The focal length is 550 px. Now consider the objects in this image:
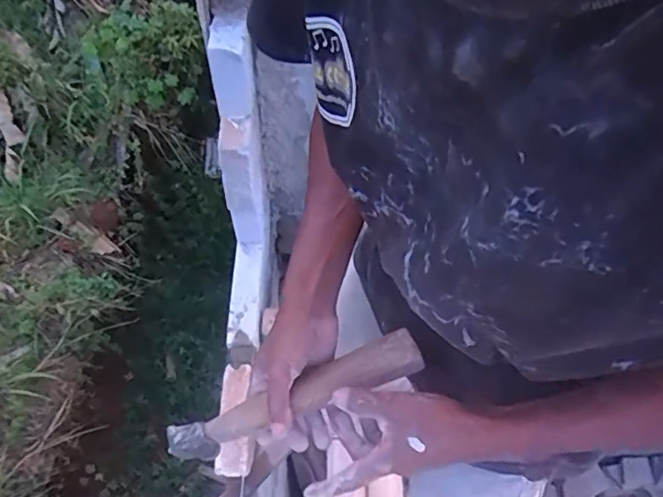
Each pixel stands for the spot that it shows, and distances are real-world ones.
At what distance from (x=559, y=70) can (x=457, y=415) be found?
1.072 ft

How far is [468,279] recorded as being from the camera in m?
0.302

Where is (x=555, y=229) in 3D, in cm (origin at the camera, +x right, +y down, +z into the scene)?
(9.5, -0.8, 23.6)

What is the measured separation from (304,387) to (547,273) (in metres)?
0.311

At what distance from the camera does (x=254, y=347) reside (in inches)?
56.83

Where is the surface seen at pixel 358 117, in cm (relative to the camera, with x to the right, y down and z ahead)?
(1.6, -8.0, 33.6)

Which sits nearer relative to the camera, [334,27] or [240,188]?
[334,27]

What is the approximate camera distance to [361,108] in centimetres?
32.5

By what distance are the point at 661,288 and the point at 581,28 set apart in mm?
114

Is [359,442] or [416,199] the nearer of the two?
[416,199]

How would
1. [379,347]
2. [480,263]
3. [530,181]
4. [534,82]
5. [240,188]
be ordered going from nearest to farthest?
[534,82] → [530,181] → [480,263] → [379,347] → [240,188]

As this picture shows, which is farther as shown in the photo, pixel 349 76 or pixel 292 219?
pixel 292 219

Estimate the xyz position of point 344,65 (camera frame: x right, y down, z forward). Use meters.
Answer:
(0.008, -0.111, 0.331)

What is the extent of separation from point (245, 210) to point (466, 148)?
4.038 ft

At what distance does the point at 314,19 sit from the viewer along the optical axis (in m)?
0.327

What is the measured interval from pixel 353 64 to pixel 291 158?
4.462 ft

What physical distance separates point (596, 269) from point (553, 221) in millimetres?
31

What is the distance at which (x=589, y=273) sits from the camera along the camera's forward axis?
0.806ft

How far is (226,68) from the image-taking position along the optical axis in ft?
4.004

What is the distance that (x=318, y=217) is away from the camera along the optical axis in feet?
1.704

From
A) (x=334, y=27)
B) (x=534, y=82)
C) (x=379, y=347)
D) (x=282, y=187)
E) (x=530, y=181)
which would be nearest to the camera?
(x=534, y=82)

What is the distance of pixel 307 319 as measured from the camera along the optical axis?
0.511 meters

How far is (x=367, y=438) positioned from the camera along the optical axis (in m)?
0.529
